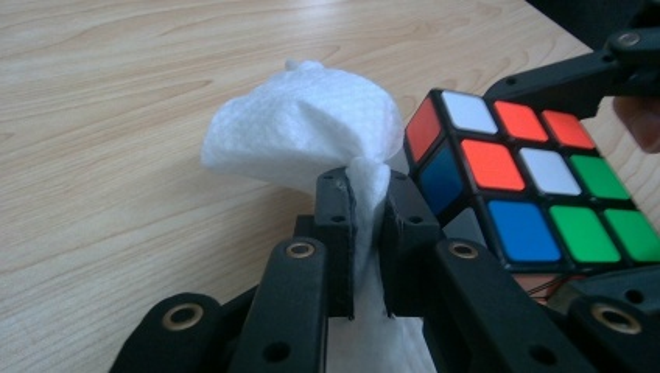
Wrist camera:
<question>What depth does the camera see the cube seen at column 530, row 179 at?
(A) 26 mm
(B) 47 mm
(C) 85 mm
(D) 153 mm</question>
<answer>C</answer>
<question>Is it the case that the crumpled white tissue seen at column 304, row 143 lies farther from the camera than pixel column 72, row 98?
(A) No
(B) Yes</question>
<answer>A</answer>
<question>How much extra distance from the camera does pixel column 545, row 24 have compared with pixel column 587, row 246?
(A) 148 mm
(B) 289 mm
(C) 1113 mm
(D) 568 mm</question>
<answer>B</answer>
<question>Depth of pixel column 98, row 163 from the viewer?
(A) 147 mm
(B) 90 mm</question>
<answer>A</answer>
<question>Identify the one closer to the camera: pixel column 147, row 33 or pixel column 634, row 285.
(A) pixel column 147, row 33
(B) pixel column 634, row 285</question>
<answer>B</answer>
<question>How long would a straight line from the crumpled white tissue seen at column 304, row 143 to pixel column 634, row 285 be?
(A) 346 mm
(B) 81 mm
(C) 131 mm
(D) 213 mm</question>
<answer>B</answer>
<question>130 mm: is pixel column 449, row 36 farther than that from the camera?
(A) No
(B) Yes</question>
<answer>B</answer>
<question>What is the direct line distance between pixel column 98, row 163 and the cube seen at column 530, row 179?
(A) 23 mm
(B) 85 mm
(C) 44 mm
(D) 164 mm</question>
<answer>D</answer>
